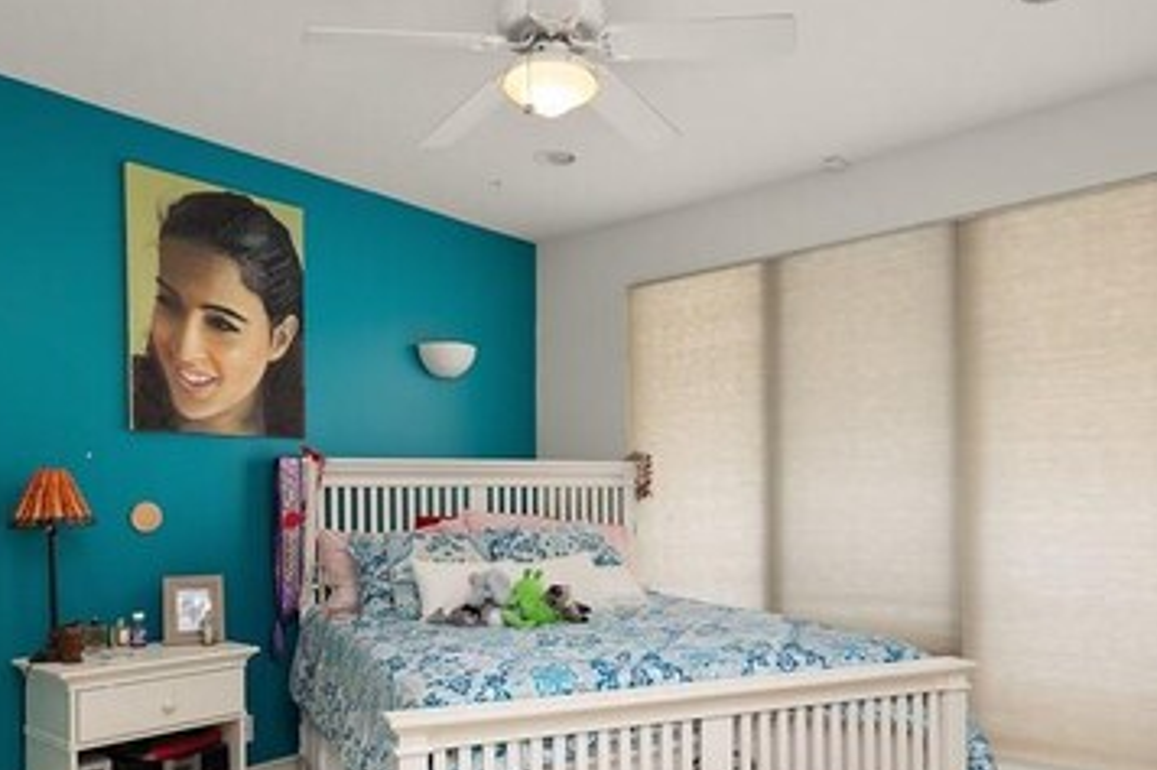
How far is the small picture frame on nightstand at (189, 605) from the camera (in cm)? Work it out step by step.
Opposite edges: (193, 574), (193, 644)
Actual span ≈ 27.0 cm
Span in pixels = 644 - 574 = 70 px
Focal length ≈ 910 px
Depth = focal length × actual span / span in pixels = 910 × 27.0 / 70 = 351.0 cm
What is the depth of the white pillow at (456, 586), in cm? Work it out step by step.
Opposite edges: (411, 566), (491, 566)
Actual span ≈ 30.3 cm
Span in pixels = 491 - 411 = 80 px
Depth = focal length × actual span / span in pixels = 910 × 30.3 / 80 = 344.7 cm
